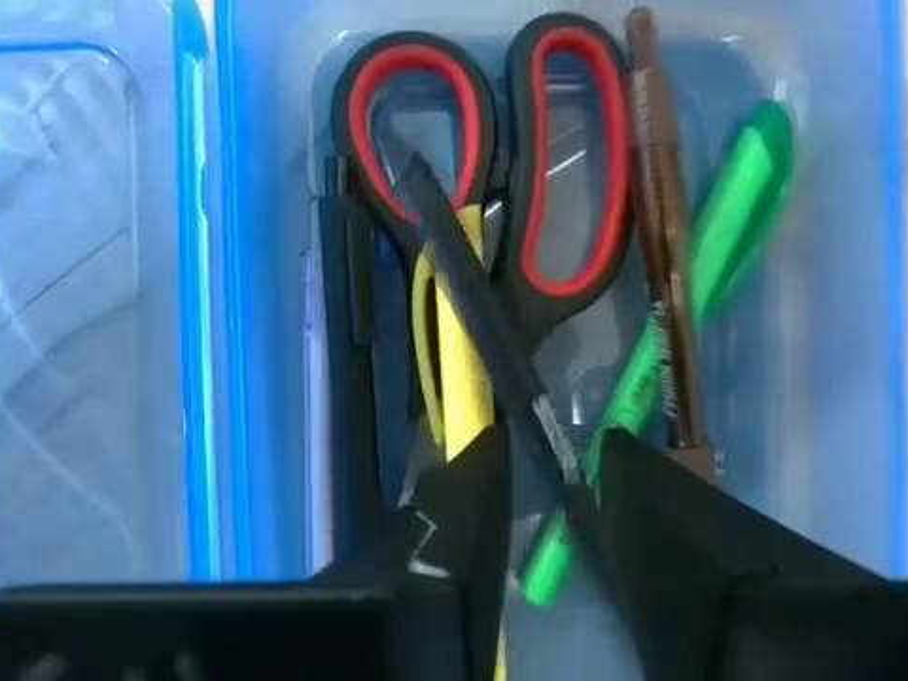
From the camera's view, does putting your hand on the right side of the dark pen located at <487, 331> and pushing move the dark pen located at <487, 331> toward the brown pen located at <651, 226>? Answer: no
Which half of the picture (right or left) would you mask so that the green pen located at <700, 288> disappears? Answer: right
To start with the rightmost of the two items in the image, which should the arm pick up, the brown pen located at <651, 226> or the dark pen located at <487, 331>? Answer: the brown pen
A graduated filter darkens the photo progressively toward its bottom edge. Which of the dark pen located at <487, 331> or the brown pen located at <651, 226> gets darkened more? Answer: the dark pen
